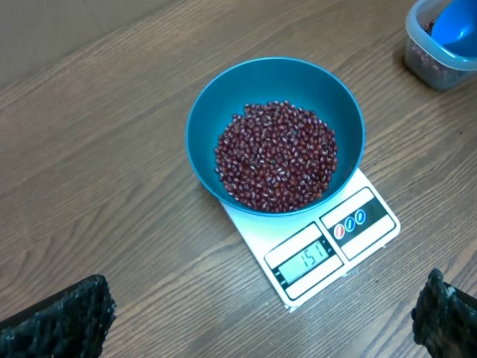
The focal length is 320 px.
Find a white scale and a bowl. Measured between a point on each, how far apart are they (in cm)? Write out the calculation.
White scale: pixel (309, 245), depth ≈ 34.5 cm
Bowl: pixel (264, 80), depth ≈ 35.1 cm
Gap across the image ≈ 18.4 cm
Depth gap = 35.1 − 34.5 = 0.6 cm
Total distance = √(gap across the image² + depth gap²) = √(18.4² + 0.6²) = 18.4 cm
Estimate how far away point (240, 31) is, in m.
0.485
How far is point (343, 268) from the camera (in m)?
0.338
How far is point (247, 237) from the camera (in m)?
0.348
